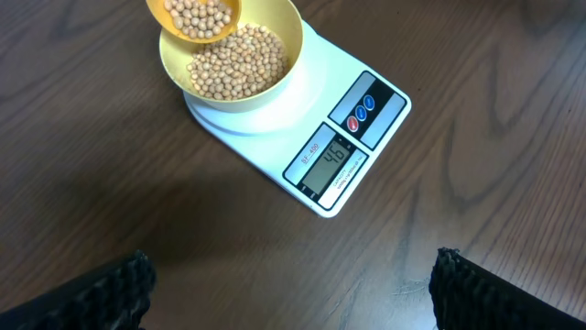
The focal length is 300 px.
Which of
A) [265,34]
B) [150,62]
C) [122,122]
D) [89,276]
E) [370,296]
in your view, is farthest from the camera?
[150,62]

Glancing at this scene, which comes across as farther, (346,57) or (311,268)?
(346,57)

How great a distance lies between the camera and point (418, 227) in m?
0.28

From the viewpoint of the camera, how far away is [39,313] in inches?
2.27

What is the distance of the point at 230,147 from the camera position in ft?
0.94

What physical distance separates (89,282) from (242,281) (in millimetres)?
208

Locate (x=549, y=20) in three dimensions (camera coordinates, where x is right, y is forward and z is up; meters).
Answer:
(0.304, 0.351, 0.172)

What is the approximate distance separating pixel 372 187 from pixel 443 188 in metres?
0.07

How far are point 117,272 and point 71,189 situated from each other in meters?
0.27

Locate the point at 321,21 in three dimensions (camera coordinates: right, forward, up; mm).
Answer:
(32, 350, 169)

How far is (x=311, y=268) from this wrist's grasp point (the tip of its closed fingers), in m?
0.18

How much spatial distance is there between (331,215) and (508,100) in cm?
23.6

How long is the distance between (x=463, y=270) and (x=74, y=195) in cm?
33.3

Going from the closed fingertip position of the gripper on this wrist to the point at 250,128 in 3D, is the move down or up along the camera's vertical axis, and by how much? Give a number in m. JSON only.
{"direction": "up", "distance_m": 0.066}

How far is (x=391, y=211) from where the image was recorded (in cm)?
28.3

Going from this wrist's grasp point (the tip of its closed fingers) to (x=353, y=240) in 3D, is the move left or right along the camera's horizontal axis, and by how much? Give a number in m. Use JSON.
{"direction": "right", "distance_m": 0.055}

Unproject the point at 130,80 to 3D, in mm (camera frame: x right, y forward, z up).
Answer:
(-182, 326, 93)

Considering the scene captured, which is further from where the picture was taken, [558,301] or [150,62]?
[150,62]

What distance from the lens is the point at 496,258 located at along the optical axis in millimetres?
271

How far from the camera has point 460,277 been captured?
0.278ft

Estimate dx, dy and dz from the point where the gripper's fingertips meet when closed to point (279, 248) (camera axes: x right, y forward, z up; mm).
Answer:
(-13, 177, -43)

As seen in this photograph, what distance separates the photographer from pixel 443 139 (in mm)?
305

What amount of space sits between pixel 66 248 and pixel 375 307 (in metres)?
0.29

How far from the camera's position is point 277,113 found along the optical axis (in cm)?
27.2

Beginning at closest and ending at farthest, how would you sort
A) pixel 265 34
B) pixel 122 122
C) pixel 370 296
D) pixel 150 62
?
pixel 370 296
pixel 265 34
pixel 122 122
pixel 150 62

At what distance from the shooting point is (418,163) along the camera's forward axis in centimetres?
29.8

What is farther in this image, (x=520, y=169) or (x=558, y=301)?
(x=520, y=169)
